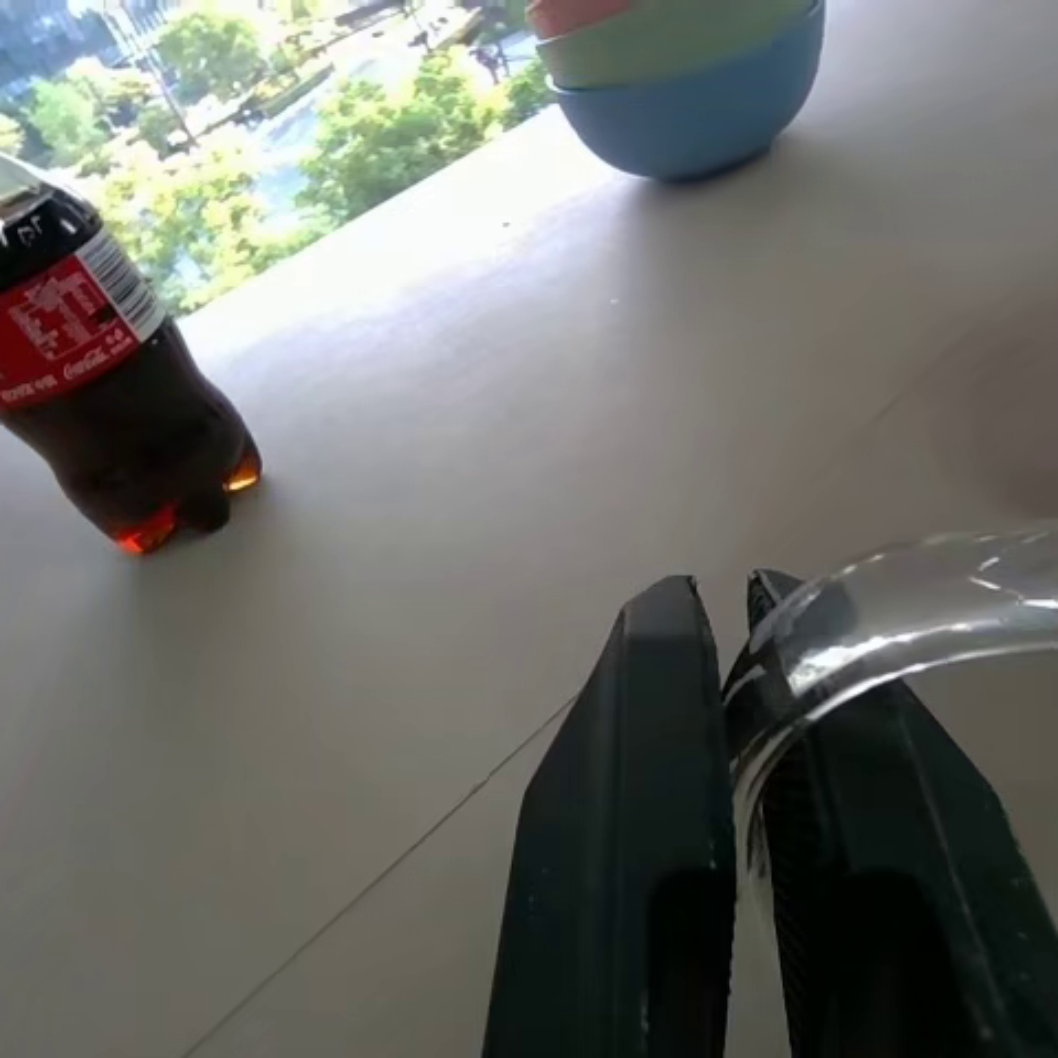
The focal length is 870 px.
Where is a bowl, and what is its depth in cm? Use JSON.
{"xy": [686, 126], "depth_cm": 36.9}
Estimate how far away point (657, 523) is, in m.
0.233
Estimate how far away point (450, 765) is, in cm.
19.3
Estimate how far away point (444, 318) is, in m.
0.371
